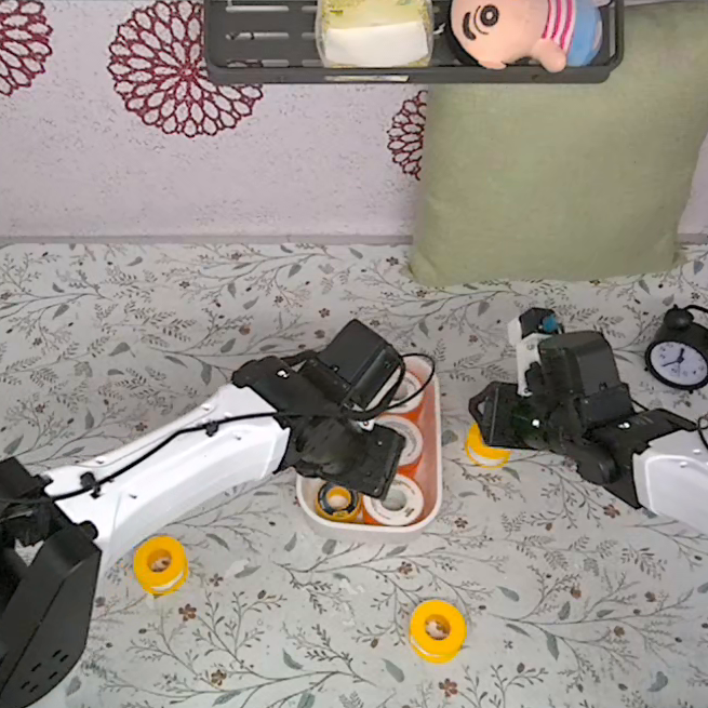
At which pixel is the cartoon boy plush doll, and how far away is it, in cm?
(505, 15), 85.9 cm
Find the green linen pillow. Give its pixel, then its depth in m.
(517, 179), 1.035 m
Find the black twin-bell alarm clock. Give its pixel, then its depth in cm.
(691, 341), 102.1 cm
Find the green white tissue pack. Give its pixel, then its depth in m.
(364, 25), 0.918 m
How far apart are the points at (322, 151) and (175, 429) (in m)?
0.71
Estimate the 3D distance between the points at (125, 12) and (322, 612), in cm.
75.5
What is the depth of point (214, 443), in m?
0.56
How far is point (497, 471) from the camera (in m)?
0.99
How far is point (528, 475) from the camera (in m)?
0.99
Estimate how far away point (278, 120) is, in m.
1.13
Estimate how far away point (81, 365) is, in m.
1.10
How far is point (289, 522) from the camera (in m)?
0.95
